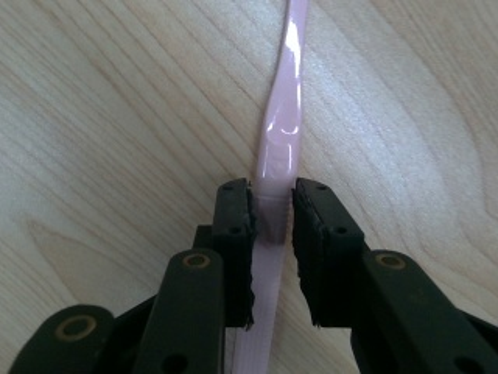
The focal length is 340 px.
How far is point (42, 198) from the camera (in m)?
0.12
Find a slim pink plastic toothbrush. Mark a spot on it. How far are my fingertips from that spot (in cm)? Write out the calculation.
Where the fingertips would meet: at (268, 206), depth ≈ 11.2 cm
Slim pink plastic toothbrush: at (280, 136), depth ≈ 11.0 cm
Ahead = object depth − fingertip depth = 11.0 − 11.2 = -0.2 cm
Right of the fingertips ≈ 0.4 cm
Down from the fingertips ≈ -2.3 cm
Straight-line distance = √(ahead² + right² + down²) = √((-0.2)² + 0.4² + (-2.3)²) = 2.3 cm
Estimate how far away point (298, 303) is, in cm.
11.6
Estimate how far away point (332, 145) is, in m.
0.11
